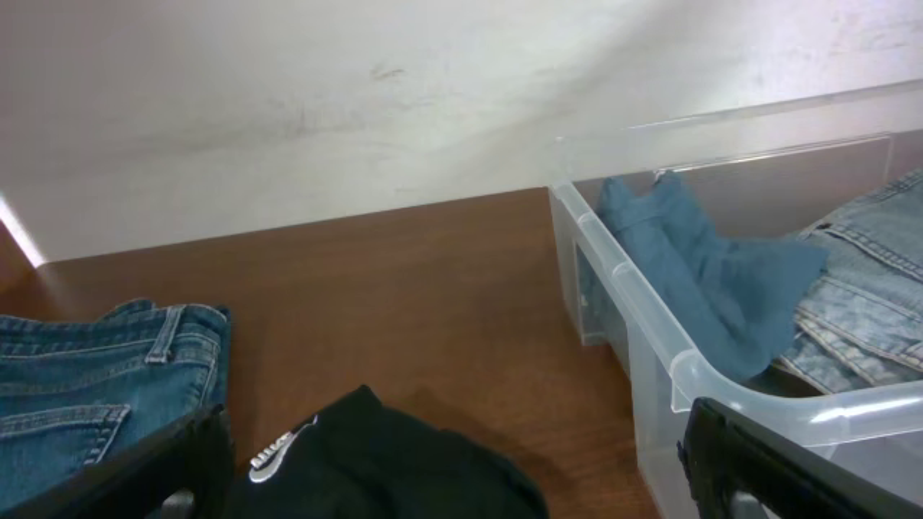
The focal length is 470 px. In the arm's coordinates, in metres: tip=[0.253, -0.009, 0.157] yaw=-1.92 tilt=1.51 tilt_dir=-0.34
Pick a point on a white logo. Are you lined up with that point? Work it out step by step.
White logo: at (268, 459)
Where the gripper would land, going straight down: below the image
Gap right in the image ~ -0.113 m
Gap up in the image ~ 0.088 m
Image right, in the arm's axes = (cos(yaw), sin(yaw)) = (cos(-1.92), sin(-1.92)) = (-0.342, -0.940)
Image up, in the arm's axes = (-sin(yaw), cos(yaw)) = (0.940, -0.342)
Move = gap right * image right + gap up * image up = -0.113 * (-0.342, -0.940) + 0.088 * (0.940, -0.342) = (0.121, 0.076) m
New position = tip + move = (0.253, -0.009) + (0.121, 0.076) = (0.374, 0.067) m
Distance to move = sqrt(0.121**2 + 0.076**2) = 0.143 m
Lined up (within 0.02 m)? 0.143 >= 0.02, so no
